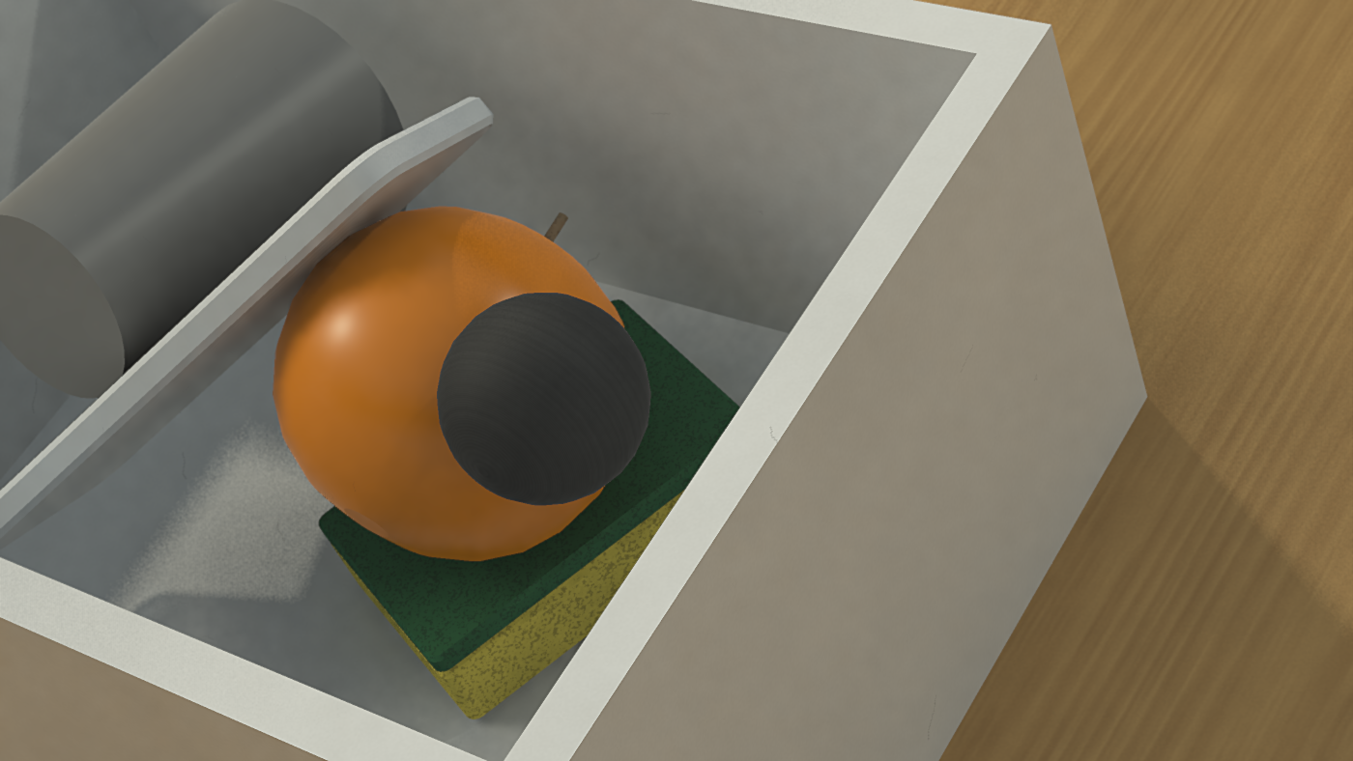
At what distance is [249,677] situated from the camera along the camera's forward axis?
447 mm

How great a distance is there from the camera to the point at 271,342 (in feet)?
2.24

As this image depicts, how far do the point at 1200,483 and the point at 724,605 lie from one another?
0.16m

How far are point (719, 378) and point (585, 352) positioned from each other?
14.8cm

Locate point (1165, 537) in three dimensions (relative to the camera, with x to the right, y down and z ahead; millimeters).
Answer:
(110, 35, 553)

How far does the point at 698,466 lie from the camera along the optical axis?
570 millimetres

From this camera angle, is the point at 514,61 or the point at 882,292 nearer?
the point at 882,292

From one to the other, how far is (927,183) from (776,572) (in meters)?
0.08

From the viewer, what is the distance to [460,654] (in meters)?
0.56

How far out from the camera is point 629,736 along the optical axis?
0.43m

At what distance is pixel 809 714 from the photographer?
0.48m

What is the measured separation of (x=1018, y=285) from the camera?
1.672 feet

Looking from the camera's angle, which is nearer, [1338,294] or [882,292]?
[882,292]

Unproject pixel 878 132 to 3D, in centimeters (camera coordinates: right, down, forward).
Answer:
(4.4, -5.4, 53.4)

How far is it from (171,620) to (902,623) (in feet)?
0.70

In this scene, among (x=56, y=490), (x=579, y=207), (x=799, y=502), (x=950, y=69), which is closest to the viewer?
(x=799, y=502)

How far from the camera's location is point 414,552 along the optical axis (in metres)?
0.58
